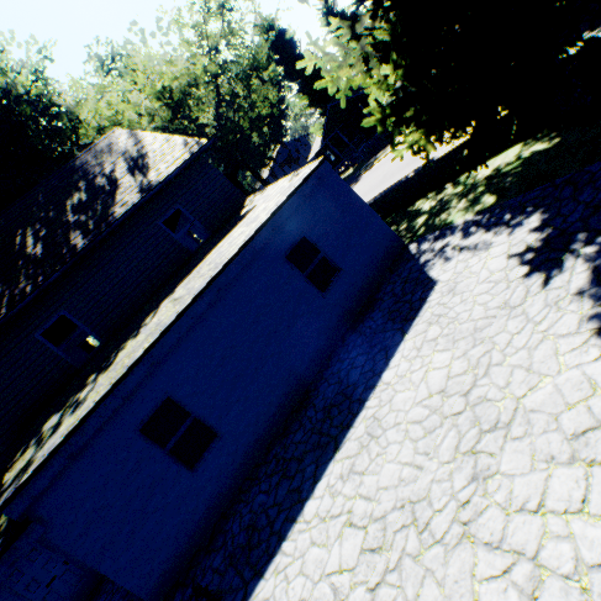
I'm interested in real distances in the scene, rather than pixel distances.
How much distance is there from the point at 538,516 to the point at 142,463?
7190mm

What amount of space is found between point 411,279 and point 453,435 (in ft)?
16.2

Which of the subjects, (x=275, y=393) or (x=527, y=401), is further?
(x=275, y=393)

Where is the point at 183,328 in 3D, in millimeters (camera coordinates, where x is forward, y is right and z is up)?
(8824, -2542, -590)

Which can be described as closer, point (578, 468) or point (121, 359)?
point (578, 468)

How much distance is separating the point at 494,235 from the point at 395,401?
3.93 meters

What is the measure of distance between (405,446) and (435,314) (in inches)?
108

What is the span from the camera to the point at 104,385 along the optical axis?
27.9 feet

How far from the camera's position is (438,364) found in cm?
620

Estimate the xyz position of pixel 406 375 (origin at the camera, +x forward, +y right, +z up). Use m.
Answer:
(6.70, 1.81, -1.26)

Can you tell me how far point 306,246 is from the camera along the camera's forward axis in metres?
10.6

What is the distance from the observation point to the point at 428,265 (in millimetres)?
9084

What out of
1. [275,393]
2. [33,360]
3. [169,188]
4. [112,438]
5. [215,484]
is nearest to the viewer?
[112,438]

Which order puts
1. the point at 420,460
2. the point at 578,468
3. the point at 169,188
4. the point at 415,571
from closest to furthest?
the point at 578,468, the point at 415,571, the point at 420,460, the point at 169,188

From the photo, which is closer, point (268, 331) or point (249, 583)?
point (249, 583)

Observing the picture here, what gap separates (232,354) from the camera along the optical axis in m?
9.21

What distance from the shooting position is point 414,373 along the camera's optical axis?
6.58 m

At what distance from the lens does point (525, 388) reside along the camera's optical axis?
4564 millimetres

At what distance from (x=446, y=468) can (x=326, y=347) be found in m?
5.57

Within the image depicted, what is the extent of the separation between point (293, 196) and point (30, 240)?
10.0m

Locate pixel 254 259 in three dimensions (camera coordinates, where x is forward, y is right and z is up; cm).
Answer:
(972, -110, 103)

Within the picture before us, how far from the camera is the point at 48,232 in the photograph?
14.1 meters

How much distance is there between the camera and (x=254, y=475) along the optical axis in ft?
28.5
